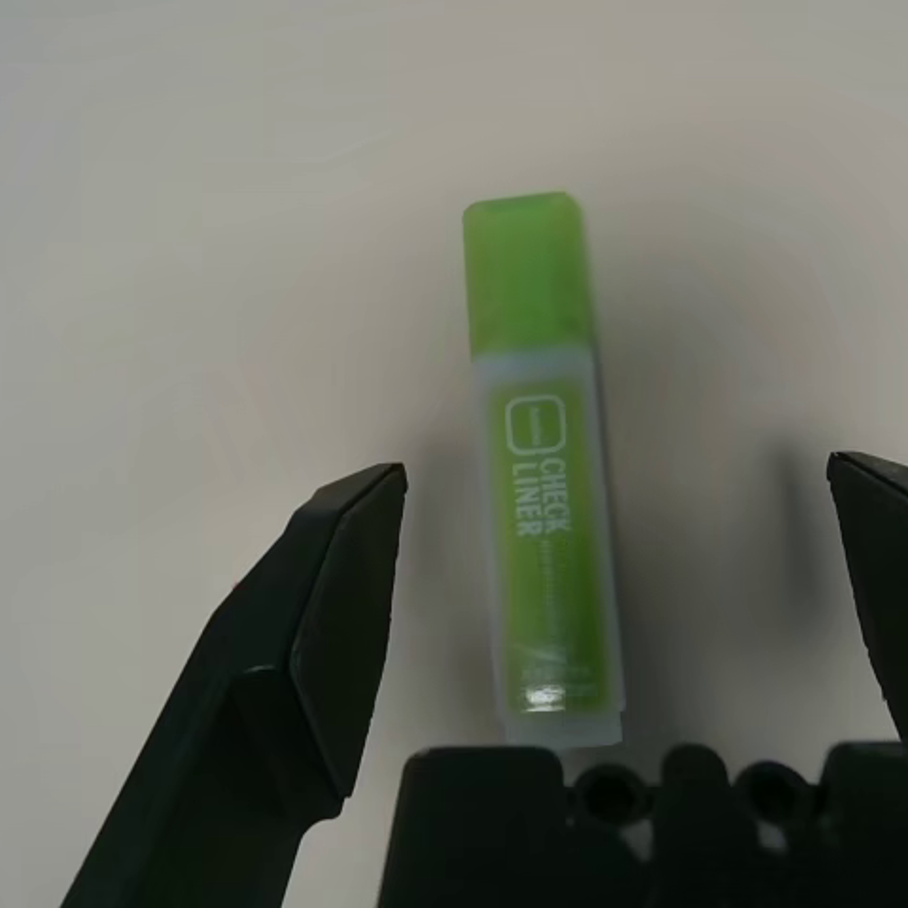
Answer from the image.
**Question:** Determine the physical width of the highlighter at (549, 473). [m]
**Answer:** 0.023 meters

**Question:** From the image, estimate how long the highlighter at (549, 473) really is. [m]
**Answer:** 0.112 meters

